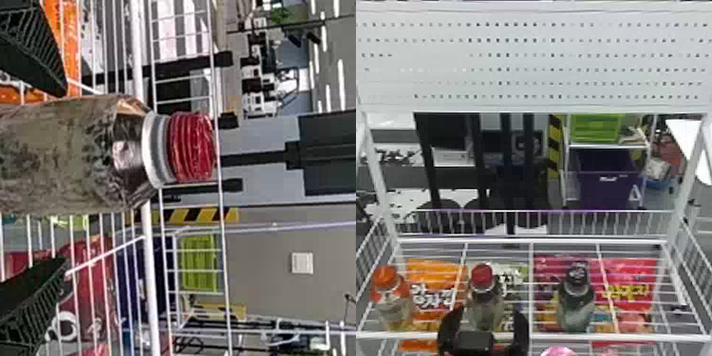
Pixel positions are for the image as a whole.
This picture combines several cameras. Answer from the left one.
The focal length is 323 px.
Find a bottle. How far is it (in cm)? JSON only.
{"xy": [58, 158], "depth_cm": 15.6}
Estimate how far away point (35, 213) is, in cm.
18.0
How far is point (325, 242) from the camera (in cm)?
187.8
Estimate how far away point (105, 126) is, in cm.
15.3
